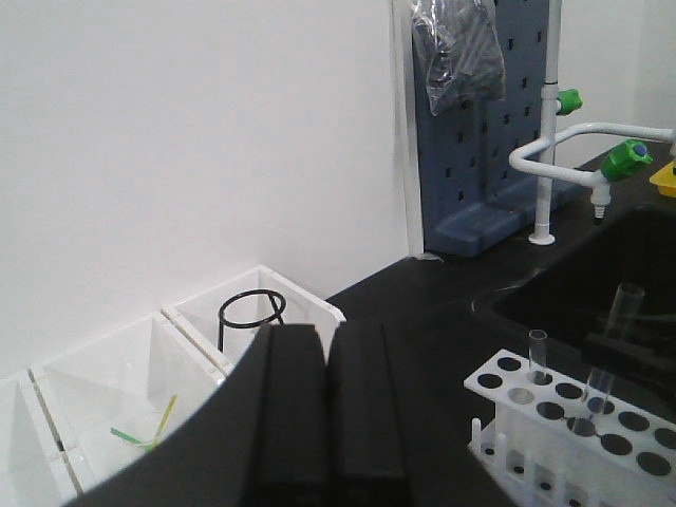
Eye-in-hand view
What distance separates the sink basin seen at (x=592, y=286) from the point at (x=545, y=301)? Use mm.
163 millimetres

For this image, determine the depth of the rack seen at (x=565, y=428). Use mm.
445 millimetres

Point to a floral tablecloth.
I don't see any floral tablecloth in this image.

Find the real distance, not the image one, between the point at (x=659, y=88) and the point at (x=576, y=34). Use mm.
332 millimetres

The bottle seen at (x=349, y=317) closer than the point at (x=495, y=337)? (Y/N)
I don't see a bottle.

